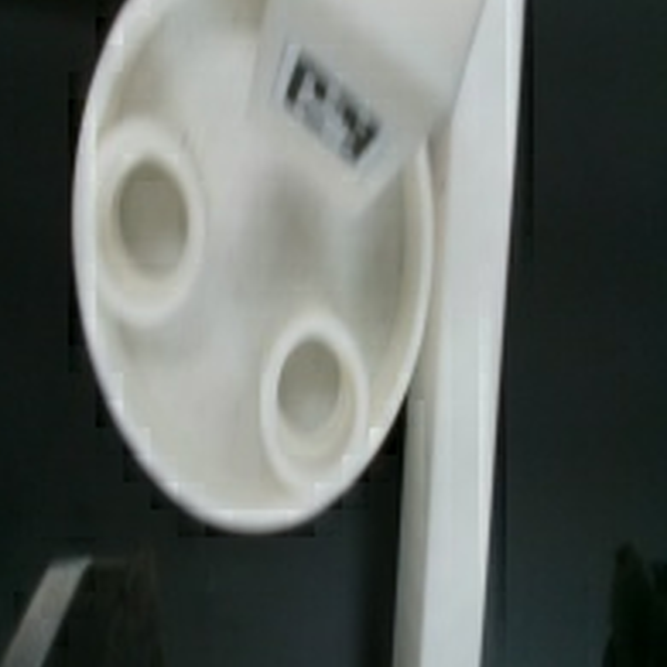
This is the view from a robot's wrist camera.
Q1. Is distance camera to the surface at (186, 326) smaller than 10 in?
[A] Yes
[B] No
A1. A

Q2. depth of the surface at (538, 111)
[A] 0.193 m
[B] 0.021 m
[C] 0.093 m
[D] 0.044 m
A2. A

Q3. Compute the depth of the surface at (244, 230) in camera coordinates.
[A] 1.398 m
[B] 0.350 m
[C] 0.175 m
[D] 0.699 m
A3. C

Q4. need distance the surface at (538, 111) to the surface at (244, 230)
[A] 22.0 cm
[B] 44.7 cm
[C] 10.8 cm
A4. C

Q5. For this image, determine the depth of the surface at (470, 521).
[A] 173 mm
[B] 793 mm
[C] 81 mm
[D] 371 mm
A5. A

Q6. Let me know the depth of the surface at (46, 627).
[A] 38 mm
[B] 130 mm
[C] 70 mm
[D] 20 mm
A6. C

